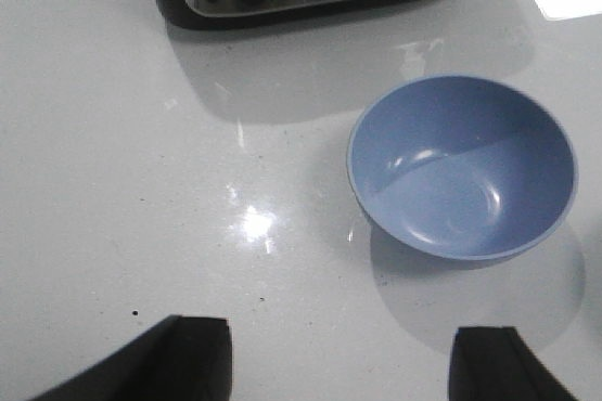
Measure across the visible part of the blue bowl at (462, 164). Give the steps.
Real size ≈ 13.1 cm
Edge pixels: (347, 168), (576, 168)
Size in the image = 576 − 347 = 229 px
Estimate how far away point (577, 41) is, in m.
0.429
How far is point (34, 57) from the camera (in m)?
0.432
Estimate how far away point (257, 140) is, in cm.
39.0
